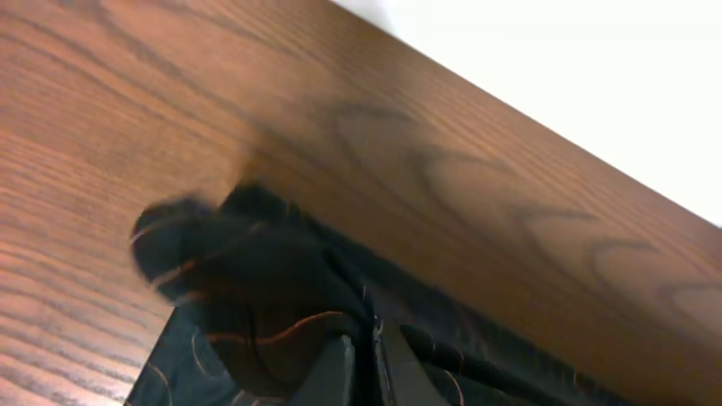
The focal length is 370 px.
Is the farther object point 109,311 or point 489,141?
point 489,141

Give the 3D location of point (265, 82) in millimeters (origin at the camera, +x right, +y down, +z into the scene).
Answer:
(-77, -96, 289)

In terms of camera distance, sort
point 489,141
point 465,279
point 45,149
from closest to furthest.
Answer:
point 45,149, point 465,279, point 489,141

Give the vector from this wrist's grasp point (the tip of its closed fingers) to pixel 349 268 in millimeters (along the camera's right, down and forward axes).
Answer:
(-10, 17, 189)

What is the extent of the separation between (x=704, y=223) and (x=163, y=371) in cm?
56.1

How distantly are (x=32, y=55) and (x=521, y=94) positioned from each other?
37.9 cm

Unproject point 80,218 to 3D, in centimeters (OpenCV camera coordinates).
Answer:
(-18.5, 0.9, 23.7)

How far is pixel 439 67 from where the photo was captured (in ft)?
1.118

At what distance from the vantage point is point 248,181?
0.896ft

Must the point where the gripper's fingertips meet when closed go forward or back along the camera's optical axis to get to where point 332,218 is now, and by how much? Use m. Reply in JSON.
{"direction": "forward", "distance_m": 0.192}

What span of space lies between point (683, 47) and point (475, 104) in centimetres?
15.0

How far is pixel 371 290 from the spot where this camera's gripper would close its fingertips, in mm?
195

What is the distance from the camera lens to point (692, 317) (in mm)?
389

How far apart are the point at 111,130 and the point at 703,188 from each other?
20.82 inches

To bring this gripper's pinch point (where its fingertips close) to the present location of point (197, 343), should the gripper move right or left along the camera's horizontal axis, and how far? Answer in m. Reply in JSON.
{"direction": "left", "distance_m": 0.109}

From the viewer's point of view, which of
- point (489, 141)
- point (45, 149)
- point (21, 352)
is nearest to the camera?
point (21, 352)

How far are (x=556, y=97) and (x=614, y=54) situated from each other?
6.5 centimetres

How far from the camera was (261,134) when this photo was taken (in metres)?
0.281

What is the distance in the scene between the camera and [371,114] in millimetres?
313

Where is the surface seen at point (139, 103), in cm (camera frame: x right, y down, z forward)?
(-16.0, -7.2, 25.9)

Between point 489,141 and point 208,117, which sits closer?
point 208,117

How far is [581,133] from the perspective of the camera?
35.4 cm

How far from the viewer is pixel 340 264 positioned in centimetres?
28.2

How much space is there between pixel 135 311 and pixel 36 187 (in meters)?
0.101

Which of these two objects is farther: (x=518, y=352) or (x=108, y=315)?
(x=518, y=352)

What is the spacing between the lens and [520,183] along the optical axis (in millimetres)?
349

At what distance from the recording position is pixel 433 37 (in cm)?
31.2
